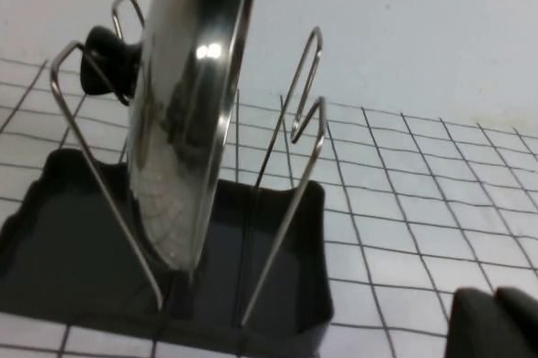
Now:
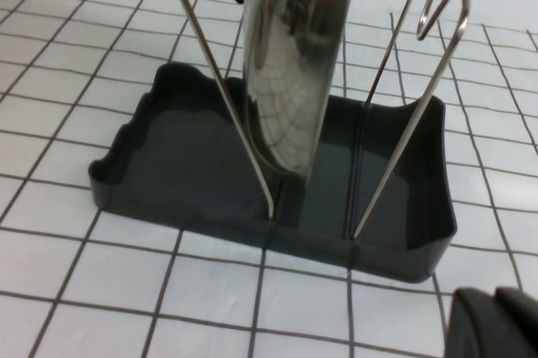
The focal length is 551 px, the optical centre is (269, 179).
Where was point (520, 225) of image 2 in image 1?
[395, 301]
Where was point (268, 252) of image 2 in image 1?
[159, 344]
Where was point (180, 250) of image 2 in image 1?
[66, 348]
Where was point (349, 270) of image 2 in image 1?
[239, 357]
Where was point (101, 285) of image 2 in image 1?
out of view
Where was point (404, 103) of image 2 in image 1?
[291, 184]
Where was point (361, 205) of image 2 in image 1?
[251, 288]
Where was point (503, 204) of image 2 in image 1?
[380, 281]
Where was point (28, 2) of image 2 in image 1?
out of view
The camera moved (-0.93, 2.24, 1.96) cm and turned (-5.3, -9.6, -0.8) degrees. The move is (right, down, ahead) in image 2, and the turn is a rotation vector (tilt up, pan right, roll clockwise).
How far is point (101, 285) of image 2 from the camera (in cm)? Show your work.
In image 1: out of view, so can't triangulate
Depth ≈ 28.8 cm
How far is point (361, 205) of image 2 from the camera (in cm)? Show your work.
In image 1: (251, 288)
Lens distortion: small
With the camera's turn undone = (251, 288) rotated by (5.3, 9.6, 0.8) degrees = (342, 237)
Parallax in y = 237 − 205 = 32 px
Pixels from centre = 237 − 179 = 58 px
Depth = (focal length × move down − pixels from centre × move ahead) / parallax = (551 × 2.24 − 58 × 1.96) / 32 = (1234.24 − 113.68) / 32 = 1120.56 / 32 = 35.0 cm
